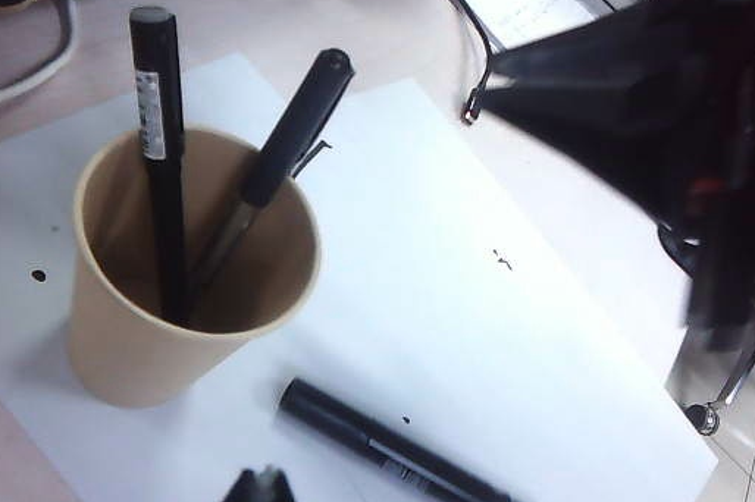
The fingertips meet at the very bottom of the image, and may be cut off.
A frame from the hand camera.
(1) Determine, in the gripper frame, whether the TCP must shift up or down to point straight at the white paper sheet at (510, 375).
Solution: down
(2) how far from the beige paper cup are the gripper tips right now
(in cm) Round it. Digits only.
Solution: 12
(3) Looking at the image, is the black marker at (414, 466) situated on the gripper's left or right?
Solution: right
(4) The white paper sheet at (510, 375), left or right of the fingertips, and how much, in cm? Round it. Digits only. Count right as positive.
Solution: 10
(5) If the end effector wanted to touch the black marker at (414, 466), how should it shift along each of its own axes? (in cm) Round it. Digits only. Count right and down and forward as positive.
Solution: 4, 15, 14
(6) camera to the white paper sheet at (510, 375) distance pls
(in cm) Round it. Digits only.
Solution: 35
